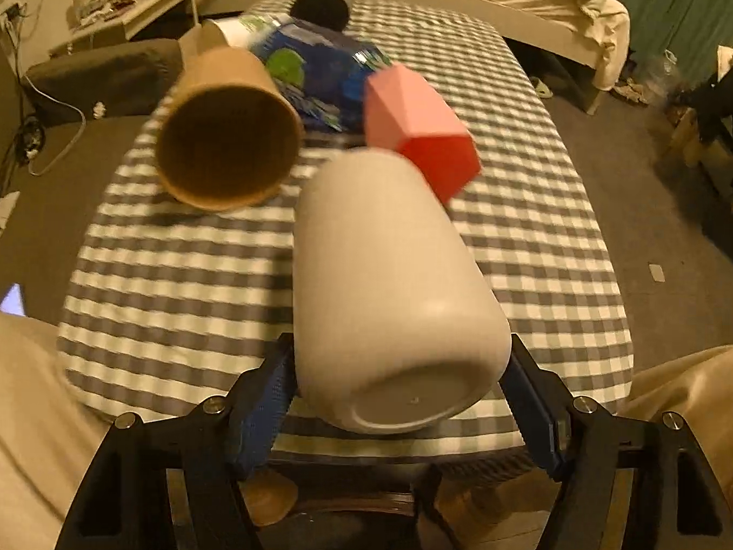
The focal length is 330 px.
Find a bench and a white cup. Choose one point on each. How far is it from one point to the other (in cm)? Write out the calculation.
Bench: at (519, 186), depth ≈ 24.4 cm
White cup: at (390, 283), depth ≈ 8.7 cm
Gap in the image plane ≈ 11.4 cm
Depth gap = 24.4 - 8.7 = 15.7 cm
Distance = √(gap in the image plane² + depth gap²) = √(11.4² + 15.7²) = 19.4 cm
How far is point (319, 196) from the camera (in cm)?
12.6
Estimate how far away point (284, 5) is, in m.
0.377
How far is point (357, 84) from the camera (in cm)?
20.7
